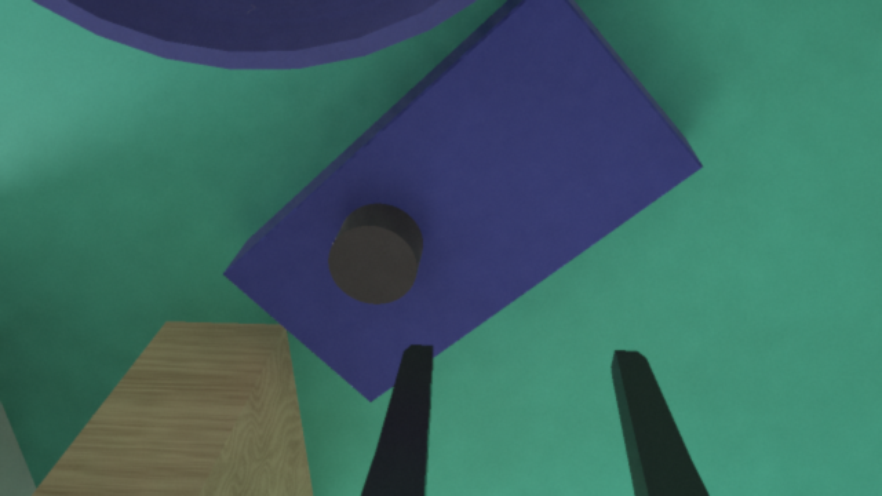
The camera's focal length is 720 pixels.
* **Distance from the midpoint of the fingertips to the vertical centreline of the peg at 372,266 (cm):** 3.0
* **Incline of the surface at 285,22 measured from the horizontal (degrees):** 62
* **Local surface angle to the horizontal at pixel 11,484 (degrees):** 68
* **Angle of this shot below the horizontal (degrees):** 62
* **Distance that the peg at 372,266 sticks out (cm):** 1.1
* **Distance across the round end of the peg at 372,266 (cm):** 1.8
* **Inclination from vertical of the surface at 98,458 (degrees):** 0
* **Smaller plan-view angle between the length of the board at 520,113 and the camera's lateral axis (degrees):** 43
